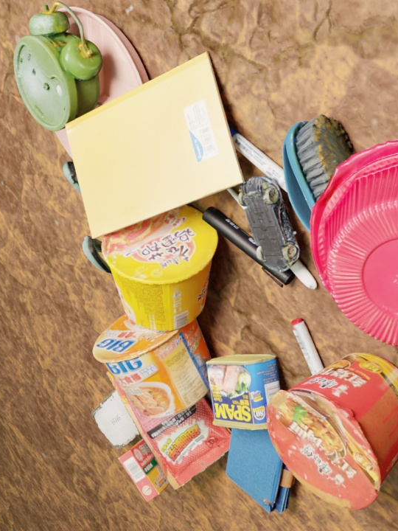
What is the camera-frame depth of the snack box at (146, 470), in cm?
105.9
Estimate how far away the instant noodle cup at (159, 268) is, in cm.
83.3
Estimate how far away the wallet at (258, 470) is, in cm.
92.0
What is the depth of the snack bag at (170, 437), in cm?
101.8
